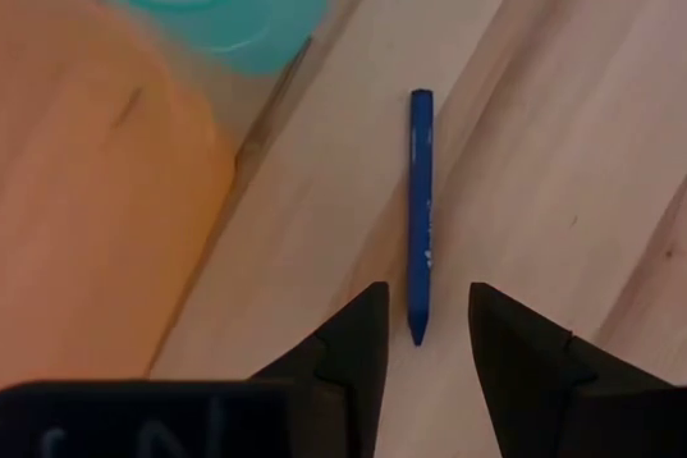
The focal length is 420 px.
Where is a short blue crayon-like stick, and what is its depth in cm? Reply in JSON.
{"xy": [421, 192], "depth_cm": 14.0}
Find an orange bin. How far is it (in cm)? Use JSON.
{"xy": [90, 192], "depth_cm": 13.4}
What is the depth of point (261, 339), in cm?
14.3
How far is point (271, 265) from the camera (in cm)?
14.2
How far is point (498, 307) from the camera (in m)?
0.09
